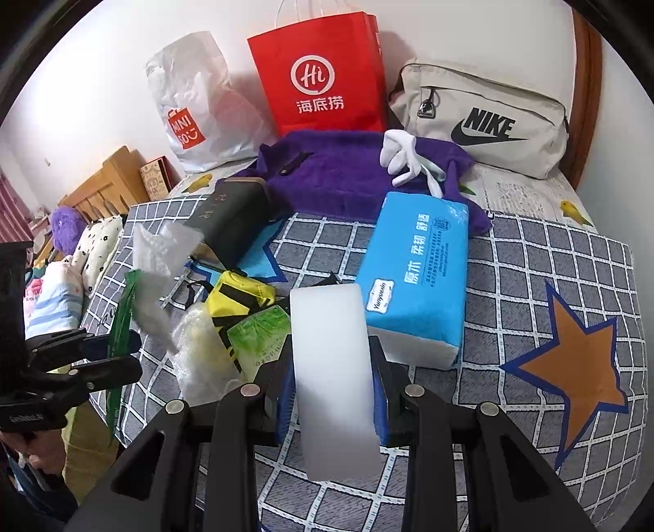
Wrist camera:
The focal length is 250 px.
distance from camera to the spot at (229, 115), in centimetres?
~40.2 centimetres
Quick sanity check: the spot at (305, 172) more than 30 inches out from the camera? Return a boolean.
False
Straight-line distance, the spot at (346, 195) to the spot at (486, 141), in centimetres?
~28.2 centimetres
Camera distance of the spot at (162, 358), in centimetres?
~23.5 centimetres
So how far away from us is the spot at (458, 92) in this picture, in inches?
~11.8 inches
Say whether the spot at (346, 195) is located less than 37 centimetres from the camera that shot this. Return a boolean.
True
